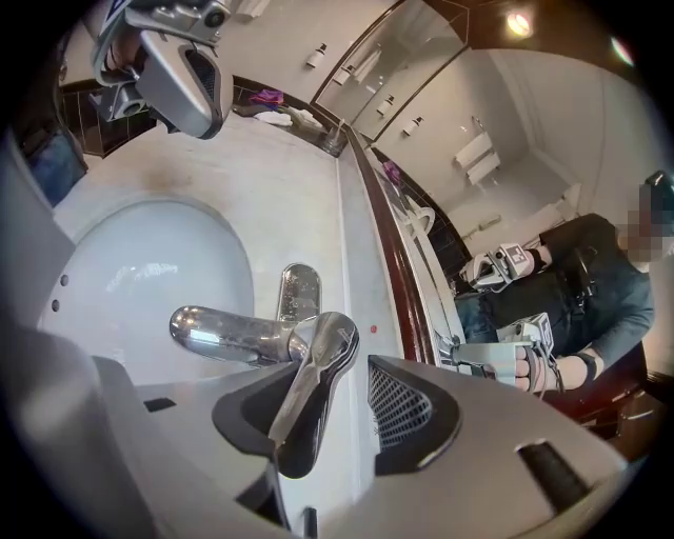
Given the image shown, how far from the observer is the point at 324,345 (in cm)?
12.0

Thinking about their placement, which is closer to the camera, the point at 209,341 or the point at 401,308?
the point at 209,341

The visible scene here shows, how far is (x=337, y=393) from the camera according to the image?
192mm

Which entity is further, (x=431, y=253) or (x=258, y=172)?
(x=431, y=253)

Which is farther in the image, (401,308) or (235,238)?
(235,238)

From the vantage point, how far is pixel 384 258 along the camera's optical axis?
225mm

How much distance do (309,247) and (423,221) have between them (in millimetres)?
1422

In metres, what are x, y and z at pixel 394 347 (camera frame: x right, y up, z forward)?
(0.065, -0.090, 0.173)

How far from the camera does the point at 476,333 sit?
0.482m

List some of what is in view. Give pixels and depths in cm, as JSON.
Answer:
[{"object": "spout", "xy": [226, 332], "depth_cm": 9.7}]

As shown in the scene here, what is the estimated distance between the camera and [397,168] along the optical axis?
1164 millimetres

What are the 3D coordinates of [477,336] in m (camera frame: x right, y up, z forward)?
(0.538, -0.249, 0.475)

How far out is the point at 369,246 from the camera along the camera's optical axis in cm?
27.1

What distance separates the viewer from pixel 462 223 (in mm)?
1352

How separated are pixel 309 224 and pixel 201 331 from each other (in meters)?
0.279

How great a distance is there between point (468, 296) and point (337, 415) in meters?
0.669

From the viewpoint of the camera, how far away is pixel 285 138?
489 millimetres

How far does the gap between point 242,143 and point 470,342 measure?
3.403ft
